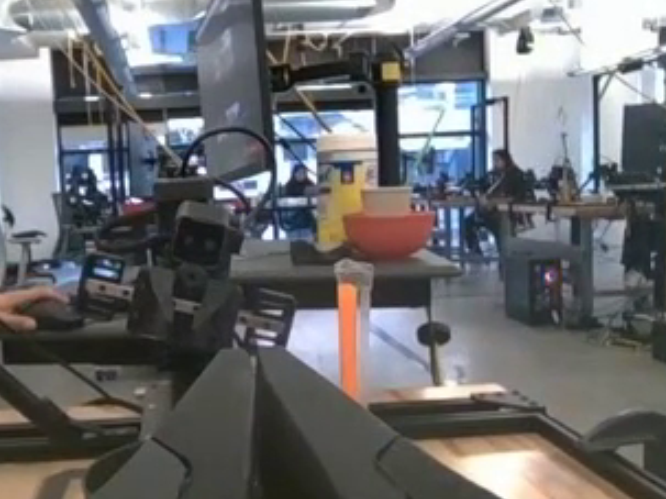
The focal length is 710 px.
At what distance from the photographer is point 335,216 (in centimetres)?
124.9

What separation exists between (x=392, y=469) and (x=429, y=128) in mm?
5670

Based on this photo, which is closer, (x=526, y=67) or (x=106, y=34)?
(x=106, y=34)

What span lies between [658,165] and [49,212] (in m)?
4.20

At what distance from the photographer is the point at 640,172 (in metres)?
5.23

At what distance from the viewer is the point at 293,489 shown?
0.260 ft

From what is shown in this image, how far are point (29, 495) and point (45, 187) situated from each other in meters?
4.78

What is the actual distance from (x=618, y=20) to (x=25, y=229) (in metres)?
4.57

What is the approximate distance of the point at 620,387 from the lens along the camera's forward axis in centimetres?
392.4

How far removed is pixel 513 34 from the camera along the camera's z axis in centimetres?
565.6

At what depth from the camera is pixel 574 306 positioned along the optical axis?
16.947 ft

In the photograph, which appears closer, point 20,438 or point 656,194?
point 20,438

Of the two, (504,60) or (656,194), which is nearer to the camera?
(656,194)

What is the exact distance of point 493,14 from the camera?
5538 mm

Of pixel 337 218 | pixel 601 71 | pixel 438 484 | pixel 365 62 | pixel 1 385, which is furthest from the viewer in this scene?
pixel 601 71

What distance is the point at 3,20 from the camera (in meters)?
4.60

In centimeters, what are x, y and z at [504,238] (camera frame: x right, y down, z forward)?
(118.1, -7.7, 542.2)

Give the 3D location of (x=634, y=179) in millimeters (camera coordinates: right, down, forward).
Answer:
(1960, -470, 5231)

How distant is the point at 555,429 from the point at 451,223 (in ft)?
16.02

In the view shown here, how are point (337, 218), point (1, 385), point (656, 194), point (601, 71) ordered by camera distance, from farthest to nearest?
point (601, 71)
point (656, 194)
point (337, 218)
point (1, 385)

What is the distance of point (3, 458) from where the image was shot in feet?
2.27

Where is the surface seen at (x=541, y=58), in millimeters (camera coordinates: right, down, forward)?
(1491, -1412, 5648)

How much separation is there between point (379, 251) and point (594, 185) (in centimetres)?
459.2
